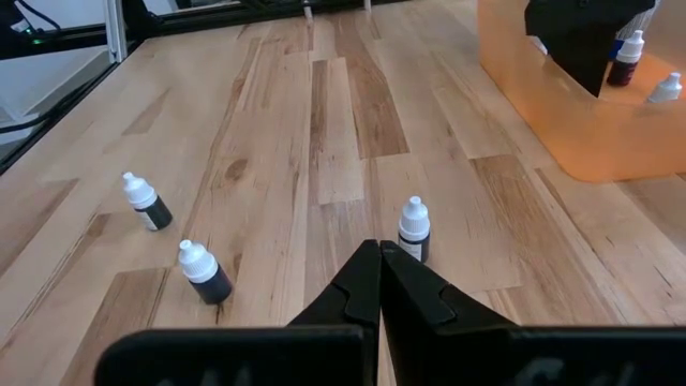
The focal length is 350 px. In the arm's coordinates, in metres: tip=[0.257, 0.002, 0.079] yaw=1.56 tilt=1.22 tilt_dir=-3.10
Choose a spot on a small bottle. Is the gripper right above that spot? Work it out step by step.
Small bottle: pixel (148, 205)
Where the gripper would land: (393, 378)
Error right in the picture ≈ -0.162 m
Error up in the picture ≈ 0.114 m
Picture right, in the arm's axes = (cos(yaw), sin(yaw)) = (cos(1.56), sin(1.56)) = (0.011, 1.000)
Picture up, in the arm's axes = (-sin(yaw), cos(yaw)) = (-1.000, 0.011)
Move = error right × picture right + error up × picture up = -0.162 × (0.011, 1.000) + 0.114 × (-1.000, 0.011) = (-0.116, -0.161) m
Goal = tip + move = (0.257, 0.002) + (-0.116, -0.161) = (0.141, -0.159) m
Distance to move = √((-0.116)² + (-0.161)²) = 0.198 m
Lined up (within 0.02 m)? 0.198 ≥ 0.02, so no
